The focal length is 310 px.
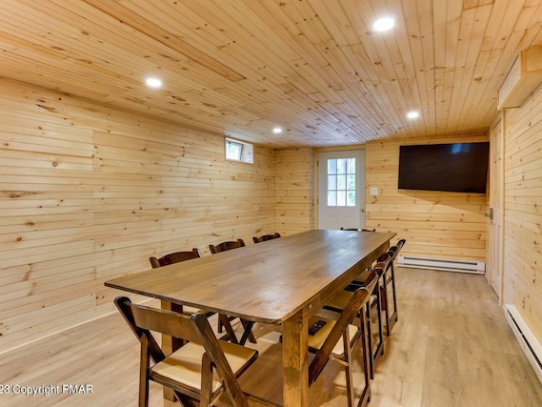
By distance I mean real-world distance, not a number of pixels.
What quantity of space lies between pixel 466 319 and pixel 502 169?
1636 millimetres

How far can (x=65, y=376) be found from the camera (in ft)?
7.26

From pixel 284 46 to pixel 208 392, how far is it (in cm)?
193

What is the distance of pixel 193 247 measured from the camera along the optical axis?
4.30 m

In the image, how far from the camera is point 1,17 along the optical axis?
1.67m

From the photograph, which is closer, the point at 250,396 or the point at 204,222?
the point at 250,396

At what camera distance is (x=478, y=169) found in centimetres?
468

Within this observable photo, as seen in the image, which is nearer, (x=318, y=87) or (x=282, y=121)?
(x=318, y=87)

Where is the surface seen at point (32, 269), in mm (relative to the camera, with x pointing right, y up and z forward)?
(-2041, -563, 2721)

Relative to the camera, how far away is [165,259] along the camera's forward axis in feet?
7.28

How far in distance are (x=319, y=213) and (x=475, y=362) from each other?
415 cm

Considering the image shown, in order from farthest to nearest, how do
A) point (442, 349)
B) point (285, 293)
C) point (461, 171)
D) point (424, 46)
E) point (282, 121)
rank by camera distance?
point (461, 171), point (282, 121), point (442, 349), point (424, 46), point (285, 293)

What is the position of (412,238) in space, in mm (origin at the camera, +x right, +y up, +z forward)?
(2461, -610, 5296)

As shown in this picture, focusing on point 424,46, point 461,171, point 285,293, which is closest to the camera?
point 285,293

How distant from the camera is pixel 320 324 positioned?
2.57 metres

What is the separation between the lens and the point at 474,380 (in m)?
2.05

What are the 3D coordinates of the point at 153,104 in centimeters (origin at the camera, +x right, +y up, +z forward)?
(-121, 102, 323)

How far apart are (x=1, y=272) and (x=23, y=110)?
133cm

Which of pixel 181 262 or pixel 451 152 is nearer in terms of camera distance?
pixel 181 262

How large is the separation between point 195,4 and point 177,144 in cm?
269

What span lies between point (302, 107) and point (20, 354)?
332 cm

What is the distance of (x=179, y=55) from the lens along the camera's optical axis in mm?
2121

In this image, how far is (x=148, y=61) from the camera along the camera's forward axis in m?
2.21
